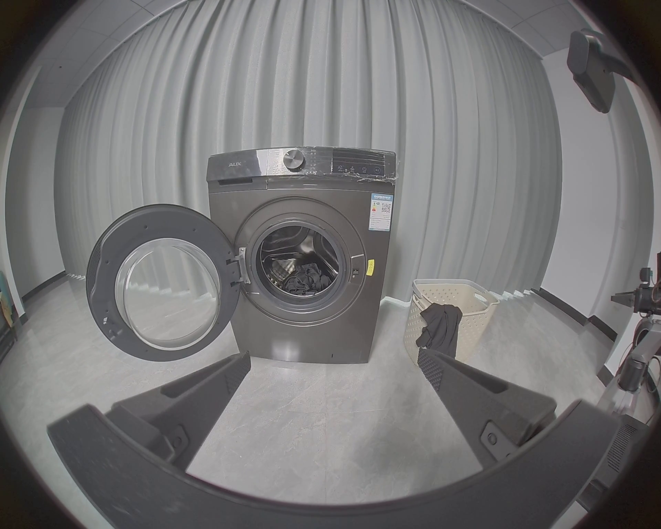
Estimate the distance between the camera and the spot at pixel (339, 389). Answer in inches.
25.0 in
For this image, determine the depth of the dark grey garment at (441, 327). Answer in inches.
22.5 in
What is the depth value of the spot at pixel (415, 207)? Answer in inches.
41.5 in
How far is the spot at pixel (218, 165) from where the picture was taken? Answer in inches.
18.2 in
